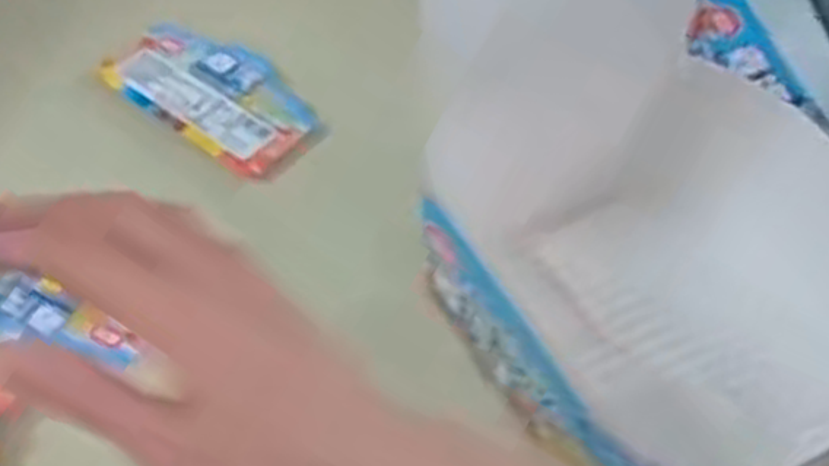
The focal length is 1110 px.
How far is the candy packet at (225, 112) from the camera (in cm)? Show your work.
Opposite edges: (139, 41), (302, 152)
Real size ≈ 12.4 cm
Size in the image = √((302 - 139)² + (152 - 41)²) = 197 px
Depth = focal length · real size / size in the image = 1110 · 12.4 / 197 = 69.9 cm
